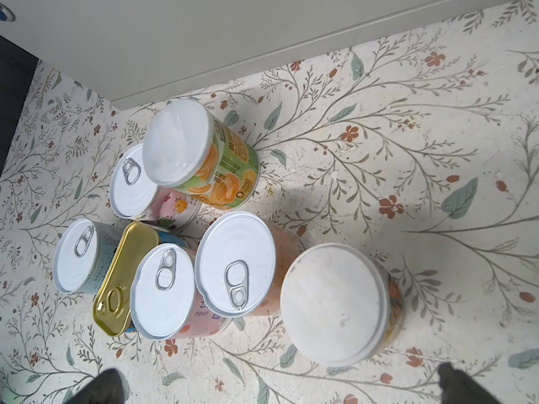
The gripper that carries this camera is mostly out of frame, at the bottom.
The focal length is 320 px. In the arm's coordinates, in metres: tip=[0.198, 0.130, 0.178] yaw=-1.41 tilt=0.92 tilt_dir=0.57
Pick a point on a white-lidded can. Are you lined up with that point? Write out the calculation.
White-lidded can: pixel (87, 243)
Spot straight below the gripper: (363, 360)
Offset right in the image ≈ -0.285 m
Offset up in the image ≈ 0.095 m
Image right, in the arm's axes = (cos(yaw), sin(yaw)) = (cos(-1.41), sin(-1.41)) = (0.160, -0.987)
Image up, in the arm's axes = (-sin(yaw), cos(yaw)) = (0.987, 0.160)
Move = offset right × image right + offset up × image up = -0.285 × (0.160, -0.987) + 0.095 × (0.987, 0.160) = (0.048, 0.296) m
New position = tip + move = (0.198, 0.130) + (0.048, 0.296) = (0.246, 0.426) m
Length of the move = √(0.048² + 0.296²) = 0.300 m
Lined up (within 0.02 m)? 0.300 ≥ 0.02, so no
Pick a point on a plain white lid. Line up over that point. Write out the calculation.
Plain white lid: pixel (180, 134)
Spot straight below the gripper: (363, 360)
Offset right in the image ≈ -0.136 m
Offset up in the image ≈ 0.161 m
Image right, in the arm's axes = (cos(yaw), sin(yaw)) = (cos(-1.41), sin(-1.41)) = (0.160, -0.987)
Image up, in the arm's axes = (-sin(yaw), cos(yaw)) = (0.987, 0.160)
Move = offset right × image right + offset up × image up = -0.136 × (0.160, -0.987) + 0.161 × (0.987, 0.160) = (0.137, 0.160) m
New position = tip + move = (0.198, 0.130) + (0.137, 0.160) = (0.335, 0.290) m
Length of the move = √(0.137² + 0.160²) = 0.211 m
Lined up before the move (within 0.02 m)? 0.211 ≥ 0.02, so no
